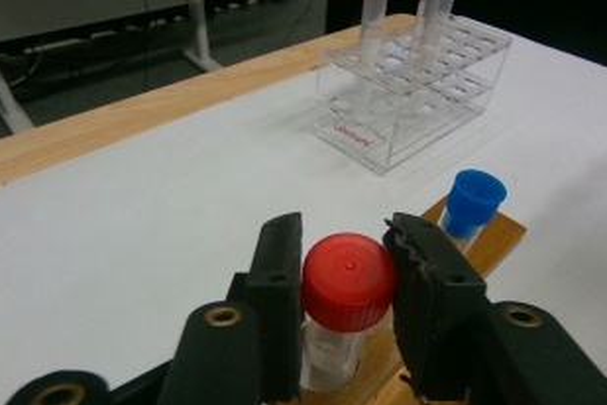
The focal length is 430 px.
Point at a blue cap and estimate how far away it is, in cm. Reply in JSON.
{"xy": [478, 191], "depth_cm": 13.4}
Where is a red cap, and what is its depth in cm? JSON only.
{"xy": [348, 284], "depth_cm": 8.7}
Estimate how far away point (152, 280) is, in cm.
25.4
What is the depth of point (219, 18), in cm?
224.8
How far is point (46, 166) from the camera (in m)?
0.354
